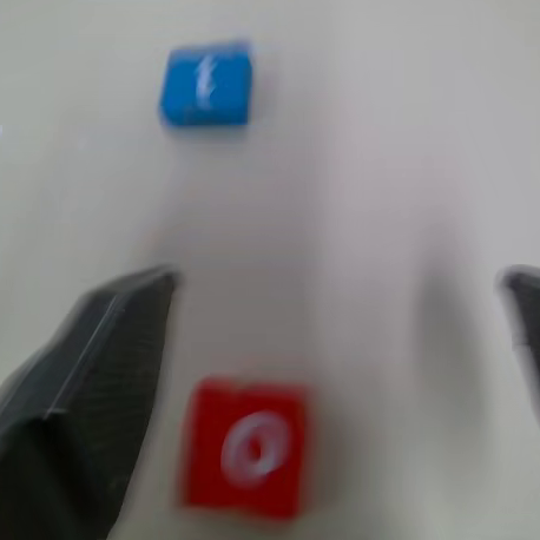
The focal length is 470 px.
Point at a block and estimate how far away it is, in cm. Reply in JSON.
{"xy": [208, 79], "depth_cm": 16.3}
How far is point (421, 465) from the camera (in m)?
0.114
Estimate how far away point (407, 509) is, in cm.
11.1
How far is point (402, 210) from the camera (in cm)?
14.7
